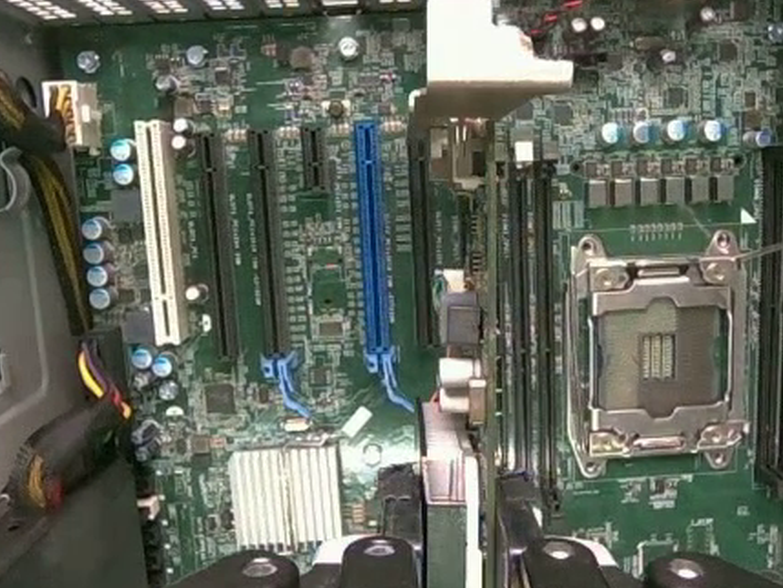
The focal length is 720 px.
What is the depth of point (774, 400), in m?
0.30
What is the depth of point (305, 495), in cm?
29.7
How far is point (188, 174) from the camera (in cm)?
28.1
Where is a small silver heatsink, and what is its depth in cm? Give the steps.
Position in the image: (283, 493)
Opposite edges: (281, 444), (292, 551)
Apparent size = sqrt((292 - 281)^2 + (551 - 444)^2) = 108 px
True size ≈ 4.7 cm
Distance = focal length * true size / apparent size = 720 * 4.7 / 108 = 31.3 cm
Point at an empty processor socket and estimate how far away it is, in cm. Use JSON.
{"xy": [652, 353], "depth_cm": 29.8}
